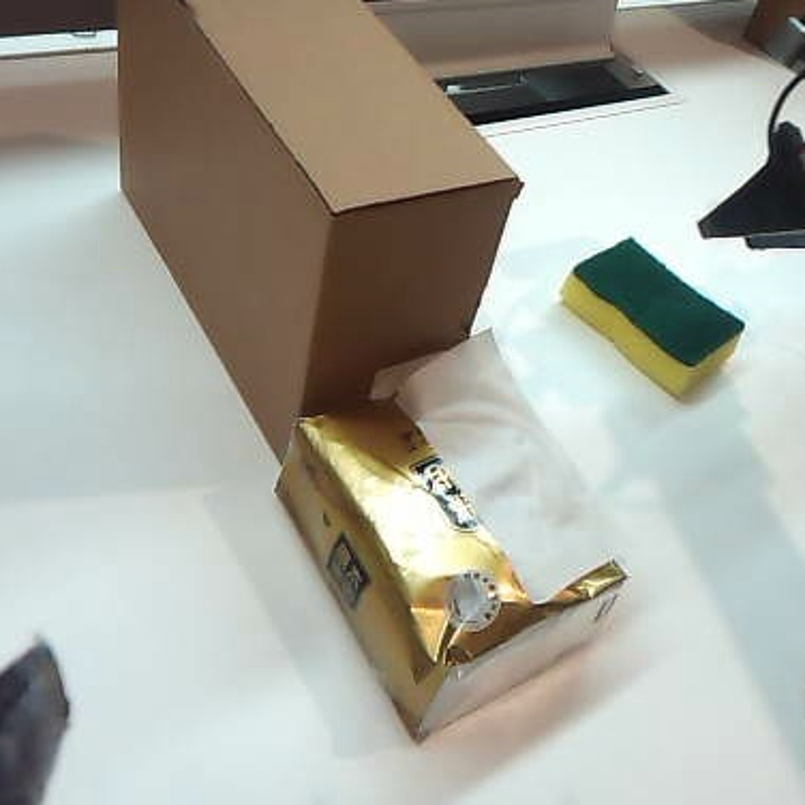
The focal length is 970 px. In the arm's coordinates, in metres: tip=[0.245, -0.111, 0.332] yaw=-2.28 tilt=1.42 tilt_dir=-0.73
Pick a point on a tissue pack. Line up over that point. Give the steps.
Tissue pack: at (444, 559)
Where the gripper would land: below the image
Error right in the image ~ 0.026 m
Error up in the image ~ 0.197 m
Image right, in the arm's axes = (cos(yaw), sin(yaw)) = (cos(-2.28), sin(-2.28)) = (-0.651, -0.759)
Image up, in the arm's axes = (-sin(yaw), cos(yaw)) = (0.759, -0.651)
Move = error right * image right + error up * image up = 0.026 * (-0.651, -0.759) + 0.197 * (0.759, -0.651) = (0.133, -0.148) m
Goal = tip + move = (0.245, -0.111) + (0.133, -0.148) = (0.378, -0.259) m
Distance to move = sqrt(0.133**2 + (-0.148)**2) = 0.199 m
Lined up already (within 0.02 m)? 0.199 >= 0.02, so no
